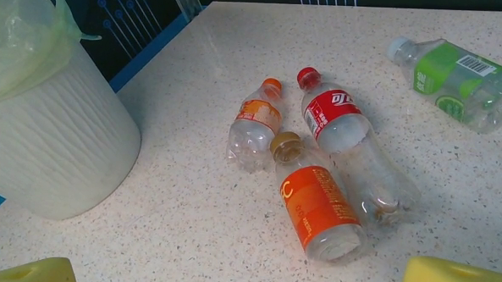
Reading the picture upward from its lower edge, which comes last, the red-label bottle at (x=341, y=125) or the orange-label bottle at (x=316, y=207)?
Answer:
the red-label bottle
A hand reaching in from which edge of the photo is less likely to knock the bin at (x=46, y=139), left or right?
Answer:
right
